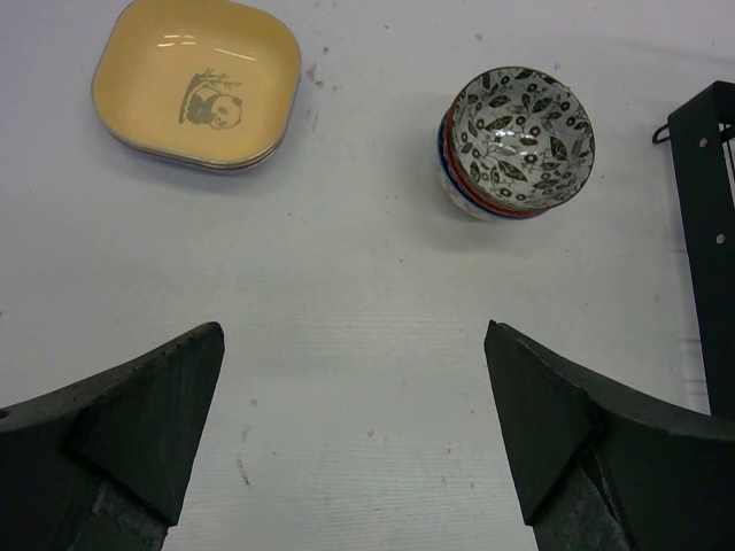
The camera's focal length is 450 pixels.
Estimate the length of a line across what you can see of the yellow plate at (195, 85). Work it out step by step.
Physical span ≈ 14.2 cm
Opposite edges: (102, 55), (291, 102)
Apparent span = √((291 - 102)² + (102 - 55)²) = 195 px
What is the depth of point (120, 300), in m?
0.34
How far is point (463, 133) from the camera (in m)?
0.37
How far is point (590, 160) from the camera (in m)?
0.34
